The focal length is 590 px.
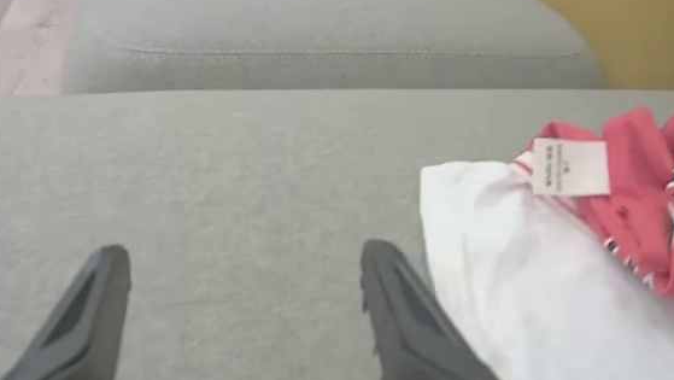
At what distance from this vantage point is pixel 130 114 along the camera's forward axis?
339 millimetres

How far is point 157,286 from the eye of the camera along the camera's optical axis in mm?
216

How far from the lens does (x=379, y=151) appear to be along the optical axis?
1.065 ft

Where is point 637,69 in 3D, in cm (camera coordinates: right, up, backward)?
(31.5, 12.8, -68.1)

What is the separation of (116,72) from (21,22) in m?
1.046

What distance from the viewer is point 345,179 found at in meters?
0.295

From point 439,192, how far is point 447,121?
0.324 ft

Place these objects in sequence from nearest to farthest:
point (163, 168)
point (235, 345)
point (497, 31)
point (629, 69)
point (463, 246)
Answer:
point (235, 345) < point (463, 246) < point (163, 168) < point (497, 31) < point (629, 69)

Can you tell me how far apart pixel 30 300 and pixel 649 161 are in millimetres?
252

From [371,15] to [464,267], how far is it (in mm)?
402

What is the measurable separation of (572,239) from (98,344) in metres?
0.238

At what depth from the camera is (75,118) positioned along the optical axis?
0.326 meters

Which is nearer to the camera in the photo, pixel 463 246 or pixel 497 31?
pixel 463 246

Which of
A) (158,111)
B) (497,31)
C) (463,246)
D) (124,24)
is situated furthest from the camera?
(497,31)

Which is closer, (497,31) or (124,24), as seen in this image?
(124,24)

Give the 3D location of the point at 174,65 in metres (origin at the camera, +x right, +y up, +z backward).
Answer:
(-0.145, 0.111, -0.515)

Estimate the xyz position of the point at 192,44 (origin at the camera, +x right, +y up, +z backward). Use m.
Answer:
(-0.130, 0.132, -0.524)

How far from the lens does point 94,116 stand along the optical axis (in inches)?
13.05

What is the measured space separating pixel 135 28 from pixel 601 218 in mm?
428

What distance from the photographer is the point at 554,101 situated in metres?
0.426

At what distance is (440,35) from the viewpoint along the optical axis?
1.973 ft

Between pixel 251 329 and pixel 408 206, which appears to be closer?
pixel 251 329

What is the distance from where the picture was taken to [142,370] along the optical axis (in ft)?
0.609
